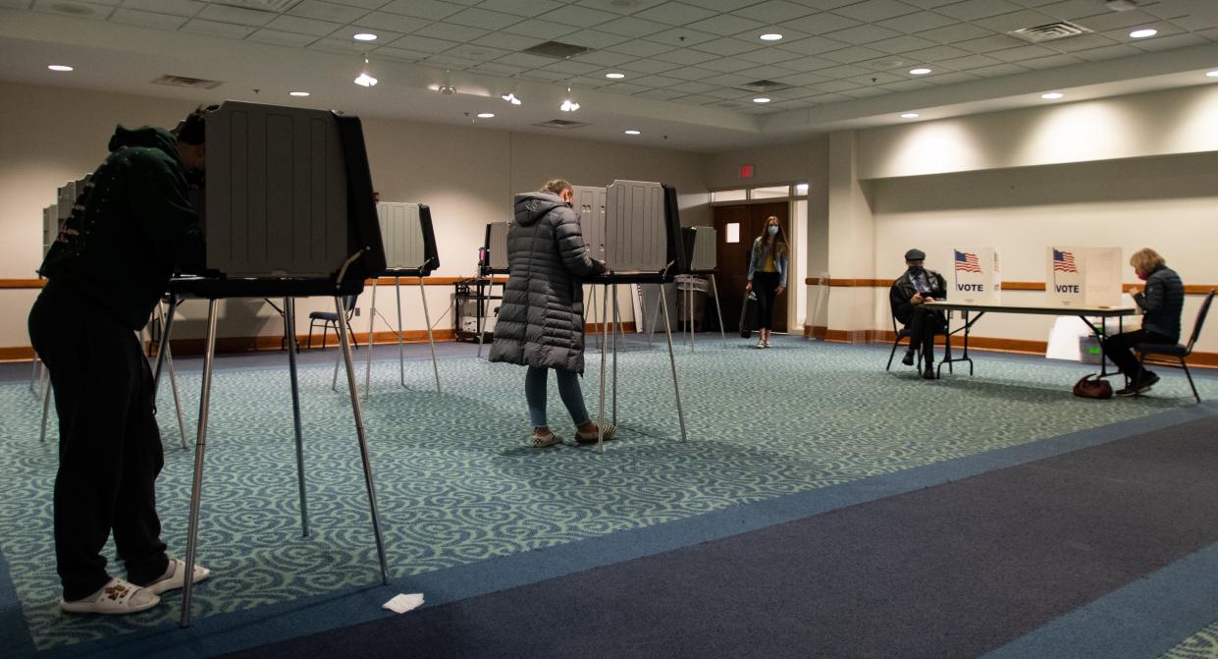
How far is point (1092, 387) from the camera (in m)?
7.469
